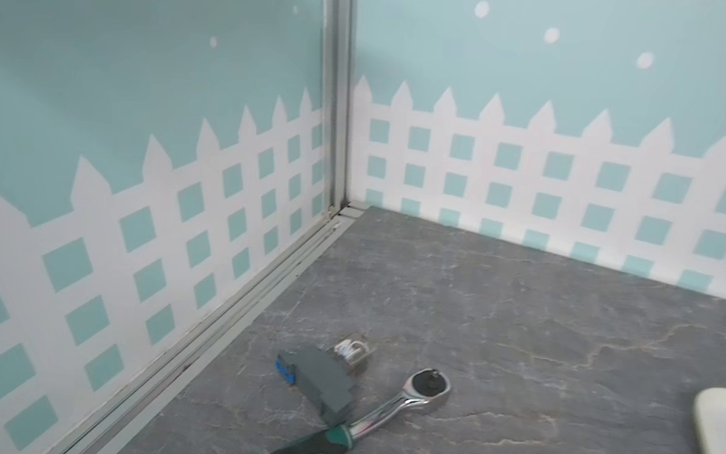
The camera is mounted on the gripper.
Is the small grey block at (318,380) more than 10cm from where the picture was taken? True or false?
true

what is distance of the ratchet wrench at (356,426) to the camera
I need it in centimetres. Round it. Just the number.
27

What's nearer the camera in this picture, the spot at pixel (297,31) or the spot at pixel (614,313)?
spot at pixel (614,313)

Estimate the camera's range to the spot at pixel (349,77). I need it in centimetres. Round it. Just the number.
58

